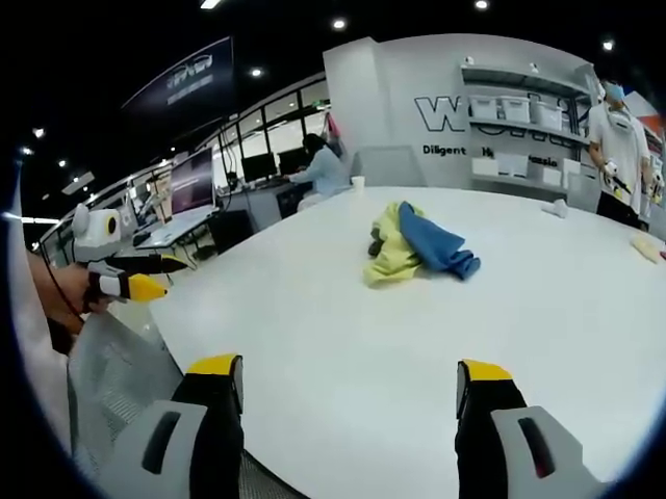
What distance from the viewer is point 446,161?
7.398 feet

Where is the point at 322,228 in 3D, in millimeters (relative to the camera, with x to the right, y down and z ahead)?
(-73, -103, 689)

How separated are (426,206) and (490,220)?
254mm

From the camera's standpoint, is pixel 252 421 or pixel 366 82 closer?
pixel 252 421

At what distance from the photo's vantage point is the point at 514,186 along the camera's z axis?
1.813m

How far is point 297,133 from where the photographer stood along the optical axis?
357.0 cm

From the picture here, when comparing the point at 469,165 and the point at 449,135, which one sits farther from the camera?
the point at 449,135

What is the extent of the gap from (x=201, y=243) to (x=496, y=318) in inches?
167.87

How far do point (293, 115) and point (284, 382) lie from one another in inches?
171.76

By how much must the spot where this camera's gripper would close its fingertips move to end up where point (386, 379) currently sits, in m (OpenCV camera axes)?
(0.035, 0.079, 0.091)

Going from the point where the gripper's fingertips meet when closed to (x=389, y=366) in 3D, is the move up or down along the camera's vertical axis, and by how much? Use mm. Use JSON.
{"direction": "down", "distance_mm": 69}

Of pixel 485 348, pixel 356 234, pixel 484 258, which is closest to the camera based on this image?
pixel 485 348

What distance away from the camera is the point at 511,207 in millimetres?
672

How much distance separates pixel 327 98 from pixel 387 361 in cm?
395.1

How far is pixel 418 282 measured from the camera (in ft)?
1.218

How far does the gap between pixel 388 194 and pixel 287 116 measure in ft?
12.239

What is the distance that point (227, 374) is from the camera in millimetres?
77

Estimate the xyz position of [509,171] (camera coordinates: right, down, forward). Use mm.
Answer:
(1662, -912, 1636)

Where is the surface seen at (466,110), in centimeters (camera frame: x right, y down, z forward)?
(108.0, -133.9, 139.8)

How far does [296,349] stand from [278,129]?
4.606 meters

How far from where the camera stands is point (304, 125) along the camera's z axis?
11.173ft

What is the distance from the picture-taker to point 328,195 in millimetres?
2076

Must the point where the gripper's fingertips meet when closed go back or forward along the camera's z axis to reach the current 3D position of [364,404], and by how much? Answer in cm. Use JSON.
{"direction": "forward", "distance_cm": 6.7}

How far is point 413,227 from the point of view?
15.13 inches

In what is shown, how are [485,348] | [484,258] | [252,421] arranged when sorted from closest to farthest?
[252,421], [485,348], [484,258]

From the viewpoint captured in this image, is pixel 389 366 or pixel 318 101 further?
pixel 318 101

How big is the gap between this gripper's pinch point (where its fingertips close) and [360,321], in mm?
186
